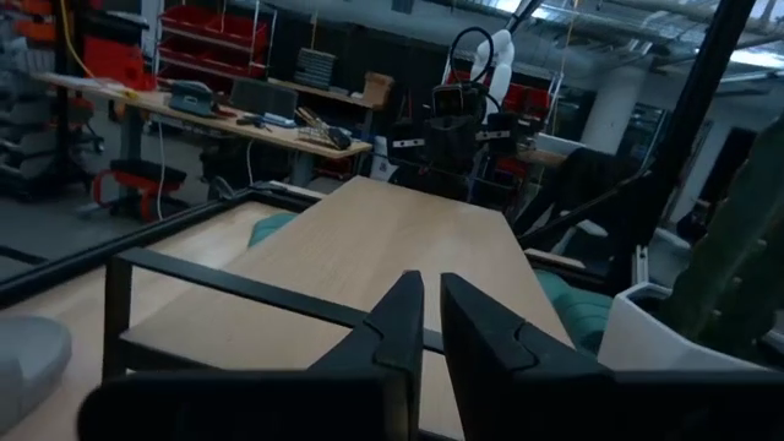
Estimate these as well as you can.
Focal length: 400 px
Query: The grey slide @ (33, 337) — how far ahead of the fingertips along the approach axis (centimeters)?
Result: approx. 15.0 cm
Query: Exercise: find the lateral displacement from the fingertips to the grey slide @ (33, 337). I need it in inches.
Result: left: 11.1 in
